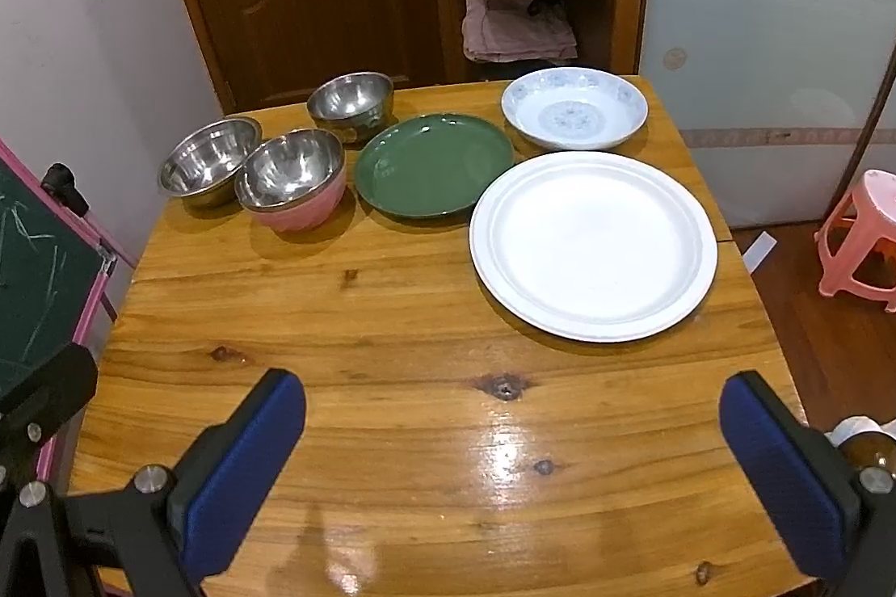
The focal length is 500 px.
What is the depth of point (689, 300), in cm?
39.7
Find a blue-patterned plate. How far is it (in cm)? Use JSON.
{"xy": [574, 108], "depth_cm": 61.4}
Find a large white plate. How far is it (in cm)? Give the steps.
Pixel: (593, 256)
Opposite edges: (468, 242), (718, 252)
Size in the image = √((718 − 468)² + (252 − 242)²) = 250 px
Physical size ≈ 23.0 cm
Distance = focal length × physical size ÷ size in the image = 500 × 23.0 ÷ 250 = 46.0 cm
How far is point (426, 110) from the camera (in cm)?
64.0
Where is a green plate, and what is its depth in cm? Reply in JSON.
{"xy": [434, 165], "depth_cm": 54.4}
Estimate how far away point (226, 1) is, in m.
1.30
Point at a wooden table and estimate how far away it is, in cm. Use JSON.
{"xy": [389, 319], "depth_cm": 41.5}
